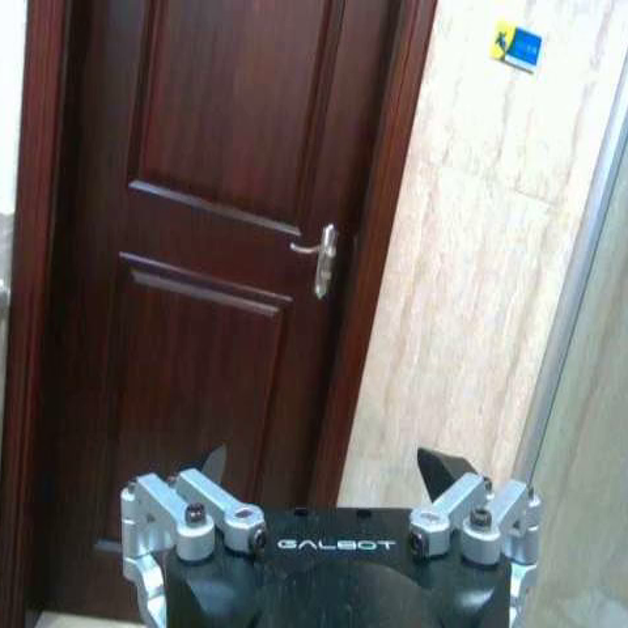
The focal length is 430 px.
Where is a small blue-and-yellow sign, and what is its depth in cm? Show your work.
Position in the image: (514, 46)
Endpoints: (495, 37), (538, 54)
Span in pixels = sqrt((538 - 495)^2 + (54 - 37)^2) = 46 px
True span ≈ 11.7 cm
Depth = focal length * true span / span in pixels = 430 * 11.7 / 46 = 109.4 cm
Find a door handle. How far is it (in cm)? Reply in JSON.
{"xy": [326, 249], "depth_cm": 114.5}
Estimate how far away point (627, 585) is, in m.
0.906
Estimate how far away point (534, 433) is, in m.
1.204
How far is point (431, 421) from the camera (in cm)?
118.5
